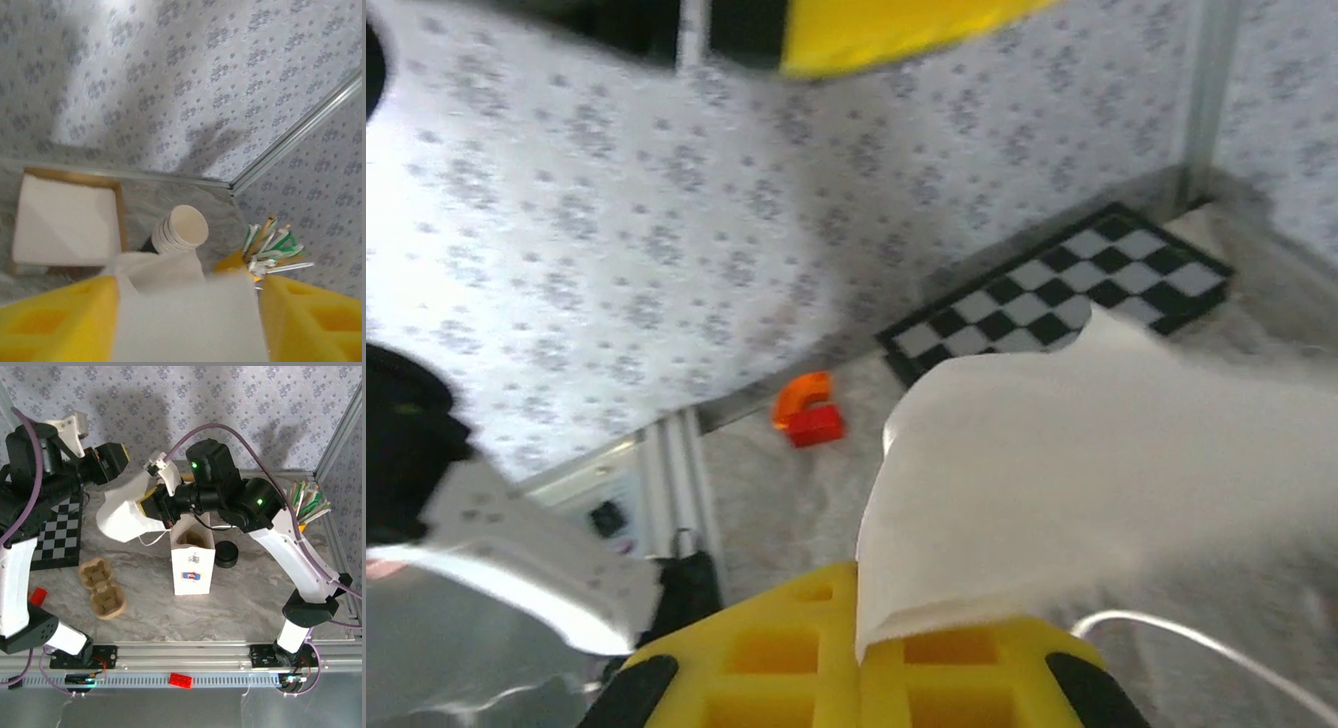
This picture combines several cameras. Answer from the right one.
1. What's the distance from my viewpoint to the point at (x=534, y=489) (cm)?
roughly 75.6 cm
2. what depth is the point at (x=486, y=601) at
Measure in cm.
roughly 66.1 cm
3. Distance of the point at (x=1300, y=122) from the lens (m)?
roughly 0.619 m
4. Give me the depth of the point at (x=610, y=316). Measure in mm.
roughly 649 mm
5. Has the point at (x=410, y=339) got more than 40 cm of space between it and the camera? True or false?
true
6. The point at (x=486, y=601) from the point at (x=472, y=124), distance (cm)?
roughly 50.7 cm
